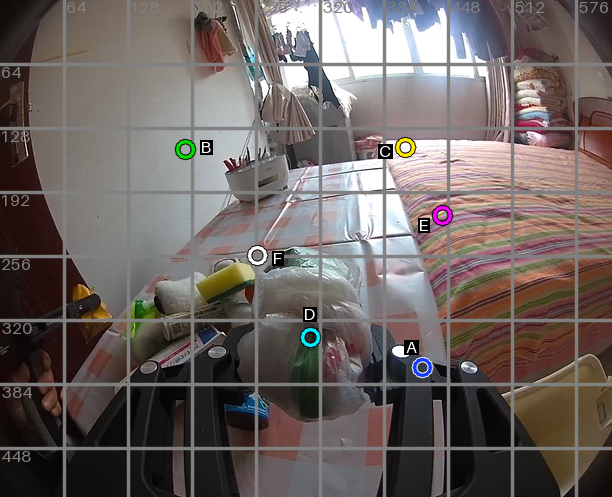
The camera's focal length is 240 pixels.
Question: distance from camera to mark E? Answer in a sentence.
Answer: The depth is 16.2 inches.

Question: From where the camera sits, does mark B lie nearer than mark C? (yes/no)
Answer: Yes

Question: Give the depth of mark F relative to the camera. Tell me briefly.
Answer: Depth: 17.5 inches.

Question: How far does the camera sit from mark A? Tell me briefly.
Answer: Roughly 2.6 inches.

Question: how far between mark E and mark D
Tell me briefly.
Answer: Straight line: 17.4 inches.

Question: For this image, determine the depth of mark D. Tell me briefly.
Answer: Maybe 2.9 inches.

